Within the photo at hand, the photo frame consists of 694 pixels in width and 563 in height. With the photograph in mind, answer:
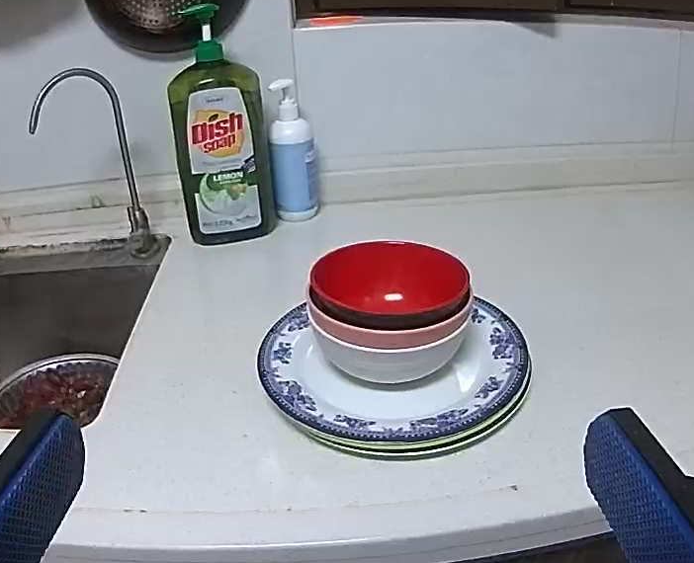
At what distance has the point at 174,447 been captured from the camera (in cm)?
43.1

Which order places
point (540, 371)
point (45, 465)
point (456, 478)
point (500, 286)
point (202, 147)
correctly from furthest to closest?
1. point (202, 147)
2. point (500, 286)
3. point (540, 371)
4. point (456, 478)
5. point (45, 465)

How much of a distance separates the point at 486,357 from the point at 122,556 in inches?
12.29

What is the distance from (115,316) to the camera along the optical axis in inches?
30.33

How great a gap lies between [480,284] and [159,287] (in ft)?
1.14

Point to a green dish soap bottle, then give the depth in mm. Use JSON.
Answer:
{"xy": [220, 152], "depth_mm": 682}

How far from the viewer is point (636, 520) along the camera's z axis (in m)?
0.09

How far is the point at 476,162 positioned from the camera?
0.83 metres

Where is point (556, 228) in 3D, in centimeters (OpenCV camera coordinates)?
(26.2, -6.4, 72.8)

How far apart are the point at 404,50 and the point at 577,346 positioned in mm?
453

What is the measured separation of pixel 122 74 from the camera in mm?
737

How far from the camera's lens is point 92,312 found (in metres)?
0.77

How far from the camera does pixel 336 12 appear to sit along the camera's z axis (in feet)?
2.54

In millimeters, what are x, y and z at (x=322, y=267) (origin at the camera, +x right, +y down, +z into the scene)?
(-19, -11, 474)

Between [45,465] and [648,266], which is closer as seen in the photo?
[45,465]

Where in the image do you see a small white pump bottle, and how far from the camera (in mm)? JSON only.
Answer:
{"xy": [293, 157], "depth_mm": 743}

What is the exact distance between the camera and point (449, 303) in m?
0.41

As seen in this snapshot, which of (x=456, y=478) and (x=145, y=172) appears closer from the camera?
(x=456, y=478)

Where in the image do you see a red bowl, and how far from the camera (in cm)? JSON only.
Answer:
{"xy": [389, 282], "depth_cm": 50.4}

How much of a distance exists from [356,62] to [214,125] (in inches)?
8.61

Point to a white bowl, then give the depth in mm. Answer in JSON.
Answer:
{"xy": [391, 360], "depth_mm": 424}

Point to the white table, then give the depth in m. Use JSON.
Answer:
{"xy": [688, 300], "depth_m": 0.558}
